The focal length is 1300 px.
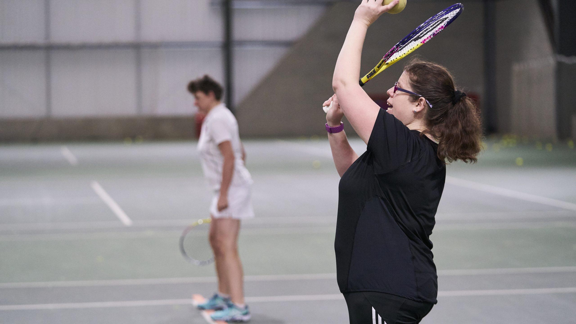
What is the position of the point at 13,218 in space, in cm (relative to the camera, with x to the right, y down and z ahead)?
(-385, 79, 1820)

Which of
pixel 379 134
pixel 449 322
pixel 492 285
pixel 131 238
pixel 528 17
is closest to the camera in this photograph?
pixel 379 134

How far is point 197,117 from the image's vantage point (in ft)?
183

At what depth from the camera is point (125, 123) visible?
58312 millimetres

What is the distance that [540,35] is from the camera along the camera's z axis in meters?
51.0

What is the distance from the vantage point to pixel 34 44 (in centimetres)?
5644

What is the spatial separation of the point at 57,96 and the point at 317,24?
12.1 meters

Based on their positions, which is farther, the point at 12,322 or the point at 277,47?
the point at 277,47

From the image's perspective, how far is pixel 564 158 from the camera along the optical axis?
110 feet

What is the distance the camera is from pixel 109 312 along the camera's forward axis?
32.2 feet

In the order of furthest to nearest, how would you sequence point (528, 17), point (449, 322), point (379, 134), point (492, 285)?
point (528, 17), point (492, 285), point (449, 322), point (379, 134)

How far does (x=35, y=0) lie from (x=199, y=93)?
4892 centimetres

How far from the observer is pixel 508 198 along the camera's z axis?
21203 mm

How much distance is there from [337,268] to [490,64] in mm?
56146

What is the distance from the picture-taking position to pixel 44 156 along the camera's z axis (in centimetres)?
4019

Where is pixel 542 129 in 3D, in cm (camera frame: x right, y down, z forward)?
(995, -126, 5059)

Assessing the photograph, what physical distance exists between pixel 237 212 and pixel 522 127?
45626 millimetres

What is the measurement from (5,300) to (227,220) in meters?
2.13

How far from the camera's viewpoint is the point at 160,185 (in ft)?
83.9

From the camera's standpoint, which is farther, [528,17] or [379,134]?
[528,17]

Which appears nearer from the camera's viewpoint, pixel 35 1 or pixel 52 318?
pixel 52 318

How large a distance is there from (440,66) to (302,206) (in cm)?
1580

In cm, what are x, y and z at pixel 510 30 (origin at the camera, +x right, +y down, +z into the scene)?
(966, -571, 5616)
